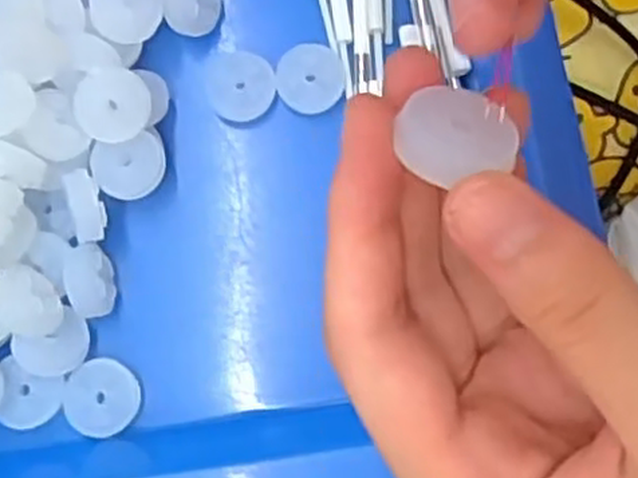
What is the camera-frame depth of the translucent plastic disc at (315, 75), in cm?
26.0
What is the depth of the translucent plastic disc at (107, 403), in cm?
24.4
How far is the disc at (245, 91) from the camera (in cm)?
26.2
